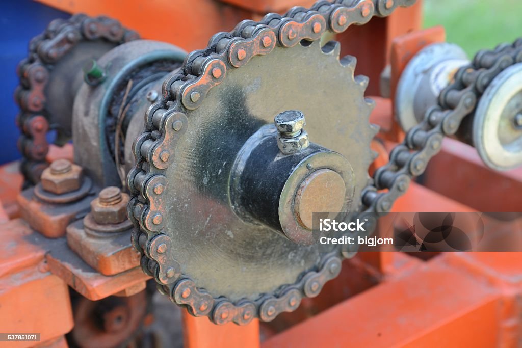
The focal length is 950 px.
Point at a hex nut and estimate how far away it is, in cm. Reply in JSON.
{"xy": [61, 178], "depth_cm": 54.5}
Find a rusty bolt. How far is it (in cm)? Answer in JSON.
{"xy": [291, 132], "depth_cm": 45.1}
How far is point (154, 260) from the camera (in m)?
0.461
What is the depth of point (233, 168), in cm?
47.7
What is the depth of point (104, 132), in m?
0.558
